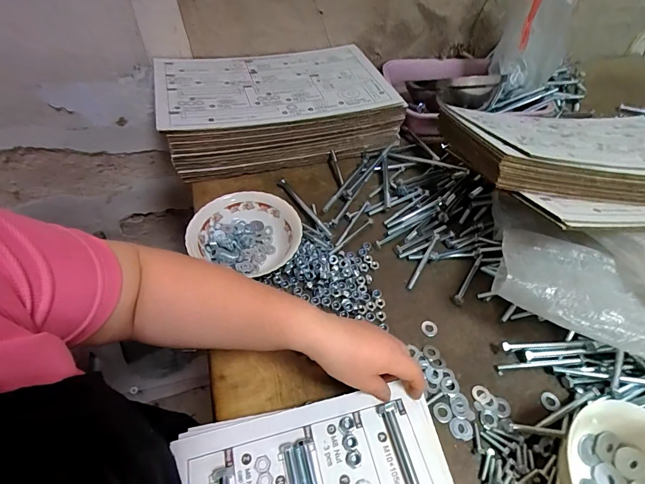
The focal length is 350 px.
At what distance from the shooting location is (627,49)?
1.009 meters

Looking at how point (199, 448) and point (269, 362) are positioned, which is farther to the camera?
point (269, 362)

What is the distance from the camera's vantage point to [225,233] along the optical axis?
0.499 meters

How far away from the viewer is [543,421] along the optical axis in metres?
0.370

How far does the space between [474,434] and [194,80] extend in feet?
2.167

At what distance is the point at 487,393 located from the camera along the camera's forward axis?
0.392 metres

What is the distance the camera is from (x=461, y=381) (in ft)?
1.325

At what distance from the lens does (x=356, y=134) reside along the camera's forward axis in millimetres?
629

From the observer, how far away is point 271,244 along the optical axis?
50.8cm

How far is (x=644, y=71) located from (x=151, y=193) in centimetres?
133.7

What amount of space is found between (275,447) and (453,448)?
17.9cm

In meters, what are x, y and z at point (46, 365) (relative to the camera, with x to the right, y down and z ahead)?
(-0.150, 0.067, 0.193)

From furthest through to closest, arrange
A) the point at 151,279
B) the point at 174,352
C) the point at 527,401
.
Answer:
1. the point at 174,352
2. the point at 527,401
3. the point at 151,279

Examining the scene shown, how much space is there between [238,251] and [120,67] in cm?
46.0

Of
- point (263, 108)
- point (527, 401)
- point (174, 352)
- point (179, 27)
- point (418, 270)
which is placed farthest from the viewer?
point (174, 352)

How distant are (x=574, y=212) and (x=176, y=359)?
1.090 meters

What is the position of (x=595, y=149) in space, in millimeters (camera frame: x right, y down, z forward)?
(382, -129, 497)

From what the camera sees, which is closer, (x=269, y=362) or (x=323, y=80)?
(x=269, y=362)

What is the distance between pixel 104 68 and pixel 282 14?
1.127 feet

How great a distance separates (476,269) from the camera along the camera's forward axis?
49.9 cm

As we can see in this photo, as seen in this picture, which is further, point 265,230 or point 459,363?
point 265,230

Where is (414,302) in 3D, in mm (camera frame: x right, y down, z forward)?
(121, 80, 467)

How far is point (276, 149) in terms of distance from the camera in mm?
597
